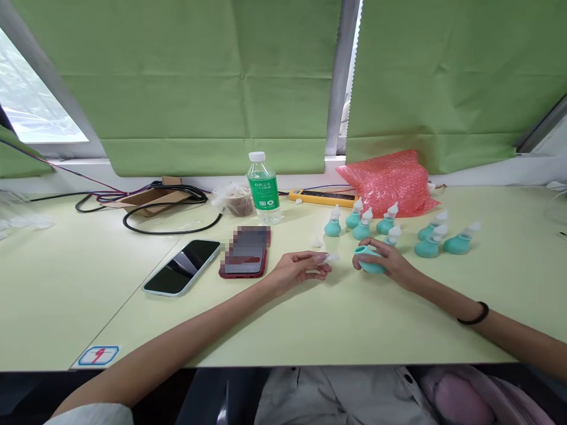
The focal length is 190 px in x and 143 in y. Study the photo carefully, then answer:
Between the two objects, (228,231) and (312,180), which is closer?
(228,231)

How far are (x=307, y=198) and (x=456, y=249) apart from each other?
1.247ft

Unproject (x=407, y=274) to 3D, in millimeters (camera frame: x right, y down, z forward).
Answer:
(166, 110, 242)

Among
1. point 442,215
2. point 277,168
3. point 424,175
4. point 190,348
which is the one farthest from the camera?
point 277,168

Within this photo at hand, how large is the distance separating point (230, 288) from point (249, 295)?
0.234ft

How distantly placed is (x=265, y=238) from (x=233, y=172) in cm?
36.5

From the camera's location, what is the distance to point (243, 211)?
0.513 metres

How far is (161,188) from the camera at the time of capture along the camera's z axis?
66.2 centimetres

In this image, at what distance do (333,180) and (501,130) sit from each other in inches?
22.58

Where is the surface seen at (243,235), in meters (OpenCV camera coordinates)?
(-0.087, 0.068, 0.425)

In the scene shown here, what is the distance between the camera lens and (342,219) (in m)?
0.501

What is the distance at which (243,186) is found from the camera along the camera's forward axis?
47.6cm

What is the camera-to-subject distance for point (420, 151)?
22.32 inches

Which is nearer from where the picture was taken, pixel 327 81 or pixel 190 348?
pixel 190 348

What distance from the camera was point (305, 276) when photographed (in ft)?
1.025

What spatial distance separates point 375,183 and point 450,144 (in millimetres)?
339

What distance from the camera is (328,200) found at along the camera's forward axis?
1.780 feet

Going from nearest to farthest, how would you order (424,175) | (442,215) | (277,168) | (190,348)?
(190,348), (442,215), (424,175), (277,168)

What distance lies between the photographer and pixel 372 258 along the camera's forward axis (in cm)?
25.5

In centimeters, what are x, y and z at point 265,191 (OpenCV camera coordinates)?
(-3.9, -6.1, 41.1)

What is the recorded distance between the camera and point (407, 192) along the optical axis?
1.572ft

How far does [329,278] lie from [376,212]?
278mm

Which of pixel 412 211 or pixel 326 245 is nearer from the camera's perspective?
pixel 326 245
